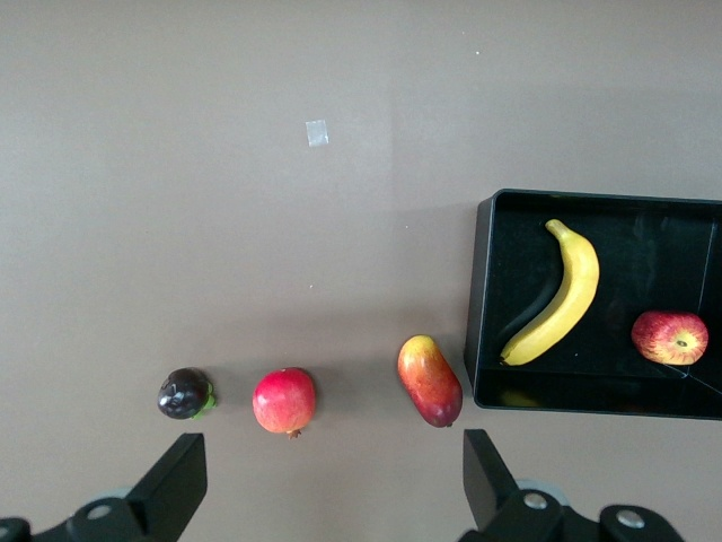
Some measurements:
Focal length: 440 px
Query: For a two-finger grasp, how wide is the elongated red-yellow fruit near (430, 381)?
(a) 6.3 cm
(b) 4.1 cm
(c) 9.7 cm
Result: a
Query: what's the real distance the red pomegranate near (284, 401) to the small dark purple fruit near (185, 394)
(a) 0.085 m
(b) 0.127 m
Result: b
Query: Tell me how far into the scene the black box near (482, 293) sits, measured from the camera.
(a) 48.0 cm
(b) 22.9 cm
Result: a
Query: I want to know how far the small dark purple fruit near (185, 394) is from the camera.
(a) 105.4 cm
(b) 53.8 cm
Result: b
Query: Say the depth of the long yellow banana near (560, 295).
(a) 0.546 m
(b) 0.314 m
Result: a
